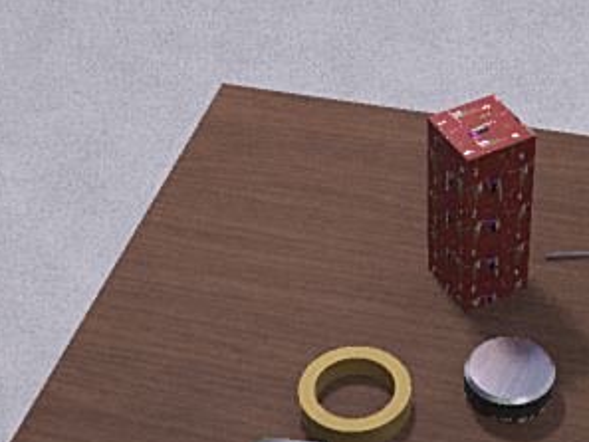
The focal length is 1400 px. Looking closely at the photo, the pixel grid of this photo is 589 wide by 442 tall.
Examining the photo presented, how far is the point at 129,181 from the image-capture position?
9.391ft

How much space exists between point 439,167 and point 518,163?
79 mm

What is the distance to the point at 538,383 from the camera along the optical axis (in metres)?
1.274

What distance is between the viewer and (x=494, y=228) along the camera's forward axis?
4.387 ft

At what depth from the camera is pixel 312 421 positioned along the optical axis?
4.205ft

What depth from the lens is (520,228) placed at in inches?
53.34

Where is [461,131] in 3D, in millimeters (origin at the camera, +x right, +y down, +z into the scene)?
(155, -83, 1295)

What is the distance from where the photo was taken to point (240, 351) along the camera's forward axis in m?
1.380

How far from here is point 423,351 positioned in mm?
1362

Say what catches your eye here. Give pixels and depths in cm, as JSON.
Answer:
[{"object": "can", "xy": [508, 379], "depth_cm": 128.0}, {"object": "box", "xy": [478, 201], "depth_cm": 130.3}]

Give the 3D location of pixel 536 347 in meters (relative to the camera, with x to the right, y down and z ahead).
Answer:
(0.228, 0.120, 1.307)

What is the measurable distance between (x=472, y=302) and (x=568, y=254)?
0.127m

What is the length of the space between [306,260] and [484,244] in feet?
0.699

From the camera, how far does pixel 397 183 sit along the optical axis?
5.096ft
